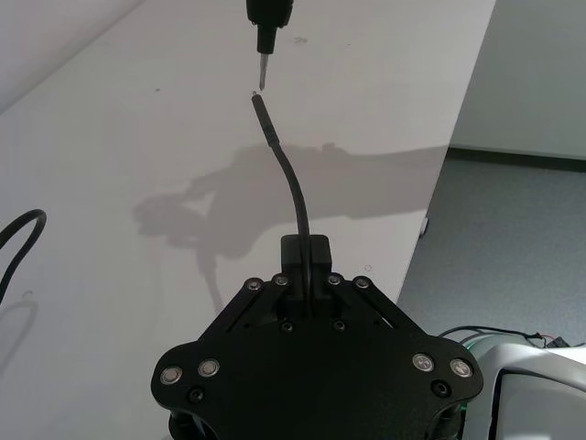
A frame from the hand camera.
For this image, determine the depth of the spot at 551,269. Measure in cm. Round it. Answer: around 107 cm
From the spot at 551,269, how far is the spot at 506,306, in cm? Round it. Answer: around 19 cm
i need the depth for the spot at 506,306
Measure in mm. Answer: around 1029 mm
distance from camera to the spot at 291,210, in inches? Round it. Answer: around 12 in
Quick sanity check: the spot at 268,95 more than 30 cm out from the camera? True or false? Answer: true
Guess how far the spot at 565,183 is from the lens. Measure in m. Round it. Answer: around 1.23 m
